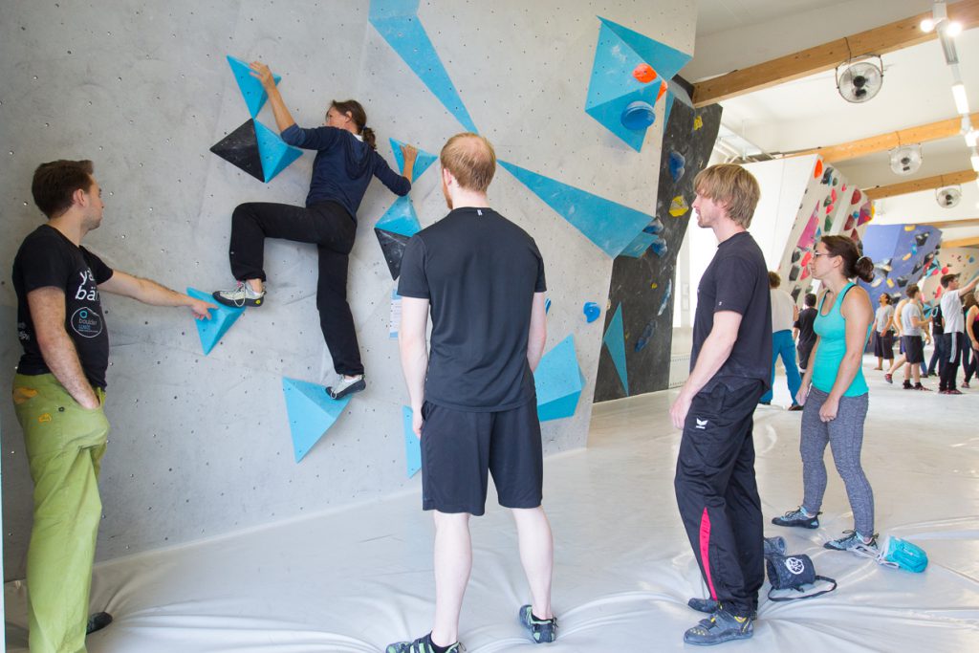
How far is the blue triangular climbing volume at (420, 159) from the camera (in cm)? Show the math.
Edges: (389, 141), (437, 159)
True span ≈ 26.4 cm
Span in the image = sqrt((437 - 389)^2 + (159 - 141)^2) = 51 px
Focal length ≈ 640 px
Distance = focal length * true span / span in the image = 640 * 26.4 / 51 = 331.3 cm
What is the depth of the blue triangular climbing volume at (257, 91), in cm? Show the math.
Edges: (227, 57), (281, 80)
True span ≈ 24.2 cm
Span in the image = sqrt((281 - 227)^2 + (80 - 57)^2) = 59 px
Distance = focal length * true span / span in the image = 640 * 24.2 / 59 = 262.5 cm
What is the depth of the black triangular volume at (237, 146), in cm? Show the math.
Edges: (210, 148), (265, 180)
True span ≈ 26.5 cm
Span in the image = sqrt((265 - 210)^2 + (180 - 148)^2) = 64 px
Distance = focal length * true span / span in the image = 640 * 26.5 / 64 = 265.0 cm
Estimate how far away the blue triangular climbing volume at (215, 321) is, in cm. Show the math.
Edges: (204, 291), (204, 355)
True span ≈ 26.0 cm
Span in the image = 355 - 291 = 64 px
Distance = focal length * true span / span in the image = 640 * 26.0 / 64 = 260.0 cm
